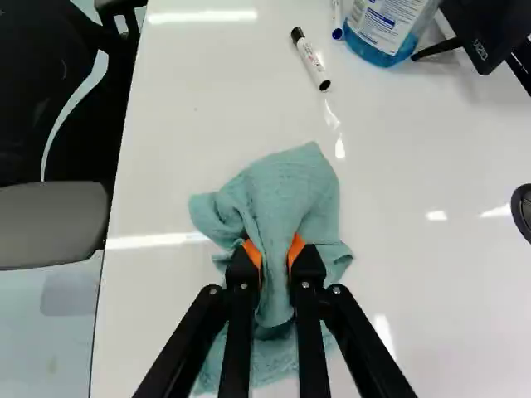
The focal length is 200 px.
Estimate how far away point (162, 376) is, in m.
0.082
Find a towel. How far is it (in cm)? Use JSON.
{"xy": [286, 194], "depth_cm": 14.4}
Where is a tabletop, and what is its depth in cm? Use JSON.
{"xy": [182, 108], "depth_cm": 26.6}
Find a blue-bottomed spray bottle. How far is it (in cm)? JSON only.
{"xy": [386, 30], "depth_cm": 25.5}
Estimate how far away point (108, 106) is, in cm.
54.3
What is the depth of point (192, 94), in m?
0.274
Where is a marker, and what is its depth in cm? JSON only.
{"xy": [310, 60], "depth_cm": 28.2}
